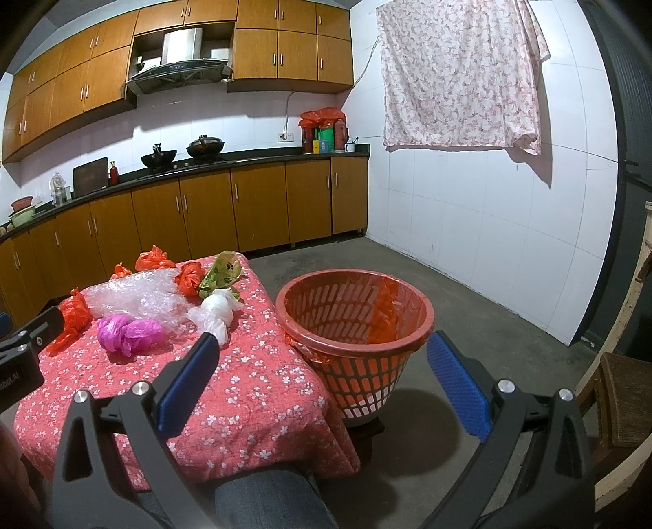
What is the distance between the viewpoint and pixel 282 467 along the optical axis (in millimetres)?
217

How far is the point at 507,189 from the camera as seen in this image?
0.993 m

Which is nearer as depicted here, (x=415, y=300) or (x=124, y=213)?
(x=415, y=300)

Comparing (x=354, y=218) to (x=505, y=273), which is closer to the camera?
(x=505, y=273)

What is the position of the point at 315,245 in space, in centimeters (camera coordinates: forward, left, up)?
(211.1, 8.3, 16.9)

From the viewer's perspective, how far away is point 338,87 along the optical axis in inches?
75.18

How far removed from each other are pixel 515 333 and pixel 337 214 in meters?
1.593

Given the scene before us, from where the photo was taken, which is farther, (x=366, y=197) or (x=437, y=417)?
(x=366, y=197)

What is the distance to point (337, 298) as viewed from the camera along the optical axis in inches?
21.90

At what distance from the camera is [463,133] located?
111.1 centimetres

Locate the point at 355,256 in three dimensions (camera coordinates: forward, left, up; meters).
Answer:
(1.879, -0.226, 0.068)

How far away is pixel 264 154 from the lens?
2.111 m

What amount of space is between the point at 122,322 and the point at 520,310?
157.2 centimetres

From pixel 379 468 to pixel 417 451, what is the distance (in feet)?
0.408

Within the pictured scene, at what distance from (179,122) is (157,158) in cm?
52.2

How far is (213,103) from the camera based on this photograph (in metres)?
1.718

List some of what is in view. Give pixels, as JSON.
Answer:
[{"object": "denim-clad knee", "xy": [265, 501]}]

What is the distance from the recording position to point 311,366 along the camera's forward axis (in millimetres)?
335
